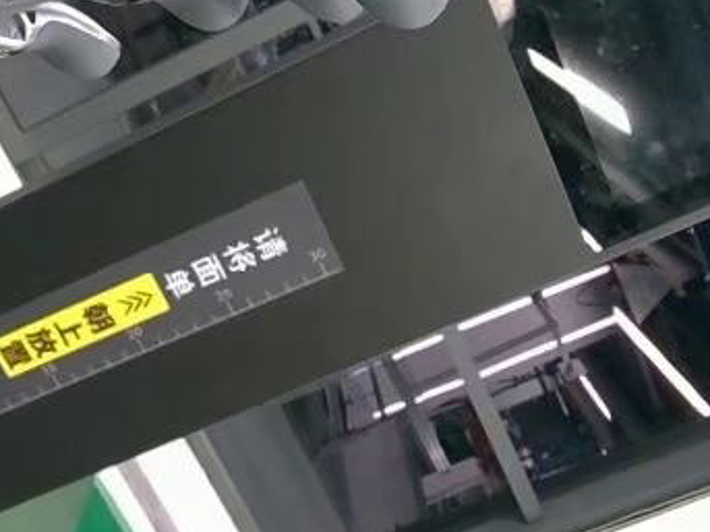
Q1. camera to the surface at <292, 137> distance pls
Give it in centimetres. Digits only.
A1. 39.7

Q2. At what distance from the camera does the surface at <425, 104> appear, in centimetres? Digits only.
A2. 39.6

Q3. What's the z-distance of the surface at <54, 425> from the camera, in centimetres? Digits only.
A3. 44.1

Q4. Distance from camera to the surface at <667, 114>: does it exceed 20 centimeters? (yes/no)
A4. Yes.

Q5. does the surface at <524, 234> exceed 25 centimeters in distance from the camera
(yes/no)
A5. Yes.

Q6. I'm wondering how far the surface at <425, 104> is from the surface at <292, 137>. Give it in centimetres. Digits only.
A6. 5.9

